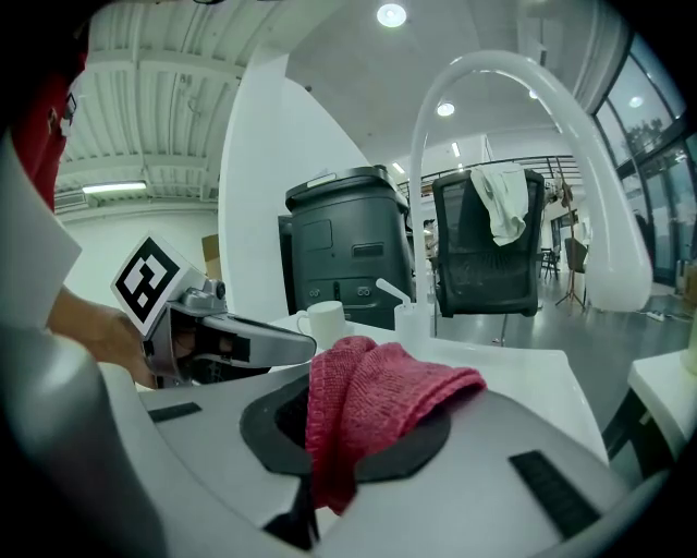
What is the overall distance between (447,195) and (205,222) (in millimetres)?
4562

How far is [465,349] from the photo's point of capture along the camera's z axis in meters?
0.241

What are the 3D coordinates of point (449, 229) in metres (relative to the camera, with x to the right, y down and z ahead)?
(0.435, -0.213, 0.649)

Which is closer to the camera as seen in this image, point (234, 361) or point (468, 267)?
point (234, 361)

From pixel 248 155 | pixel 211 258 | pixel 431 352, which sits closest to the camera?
pixel 431 352

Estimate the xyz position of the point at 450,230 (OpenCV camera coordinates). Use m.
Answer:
(0.440, -0.209, 0.649)

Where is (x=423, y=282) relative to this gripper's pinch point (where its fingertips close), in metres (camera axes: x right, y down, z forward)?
(0.110, -0.046, 0.117)

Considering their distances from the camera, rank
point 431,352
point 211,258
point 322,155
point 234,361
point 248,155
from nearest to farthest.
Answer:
point 234,361, point 431,352, point 248,155, point 211,258, point 322,155

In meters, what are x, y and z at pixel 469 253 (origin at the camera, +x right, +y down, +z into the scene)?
(0.537, -0.110, 0.643)

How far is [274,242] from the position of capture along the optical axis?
0.724m

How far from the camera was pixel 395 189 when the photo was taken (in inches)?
26.29

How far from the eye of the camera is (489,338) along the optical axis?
107.5 cm

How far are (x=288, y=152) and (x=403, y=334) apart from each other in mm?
2565

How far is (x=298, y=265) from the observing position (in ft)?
2.532

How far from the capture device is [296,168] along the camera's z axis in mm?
1940

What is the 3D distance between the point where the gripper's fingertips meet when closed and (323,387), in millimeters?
45

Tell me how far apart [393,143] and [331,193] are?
6.254 meters

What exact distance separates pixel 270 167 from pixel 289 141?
72.10 inches

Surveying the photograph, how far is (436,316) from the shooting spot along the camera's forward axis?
1.090 m

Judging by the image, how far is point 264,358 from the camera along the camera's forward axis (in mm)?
118

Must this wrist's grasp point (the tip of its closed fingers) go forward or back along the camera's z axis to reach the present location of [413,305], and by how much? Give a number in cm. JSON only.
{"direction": "forward", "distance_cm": 14.5}

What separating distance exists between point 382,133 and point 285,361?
258.67 inches

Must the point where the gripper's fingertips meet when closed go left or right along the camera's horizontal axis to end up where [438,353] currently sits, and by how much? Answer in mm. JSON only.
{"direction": "right", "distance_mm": 166}

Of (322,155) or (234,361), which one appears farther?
(322,155)

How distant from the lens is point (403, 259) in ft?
2.170

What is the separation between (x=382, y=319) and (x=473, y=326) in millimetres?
1224

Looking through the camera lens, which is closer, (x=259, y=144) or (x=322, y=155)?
(x=259, y=144)
